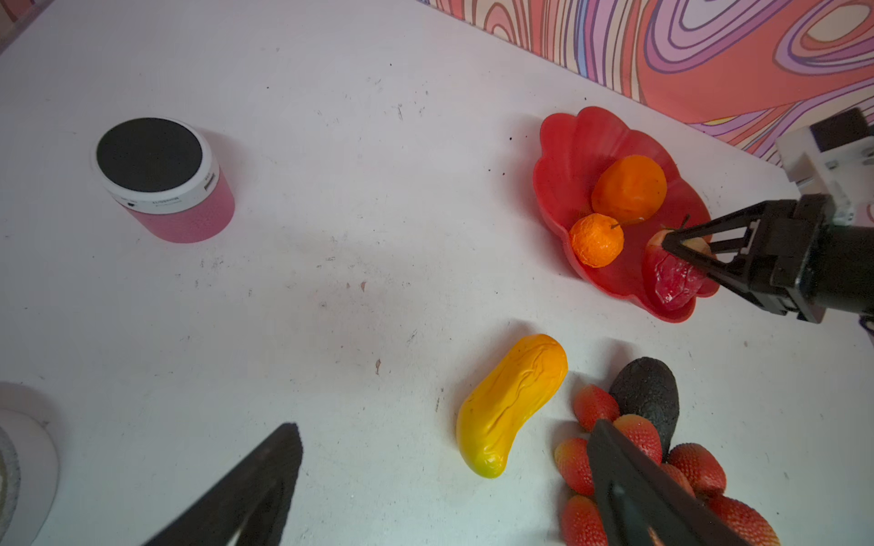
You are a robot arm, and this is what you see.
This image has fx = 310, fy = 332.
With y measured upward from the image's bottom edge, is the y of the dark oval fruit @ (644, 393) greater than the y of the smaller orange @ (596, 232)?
no

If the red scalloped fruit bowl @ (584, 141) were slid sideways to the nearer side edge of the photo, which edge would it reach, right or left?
right

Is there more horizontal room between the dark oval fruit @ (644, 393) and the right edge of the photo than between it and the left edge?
no

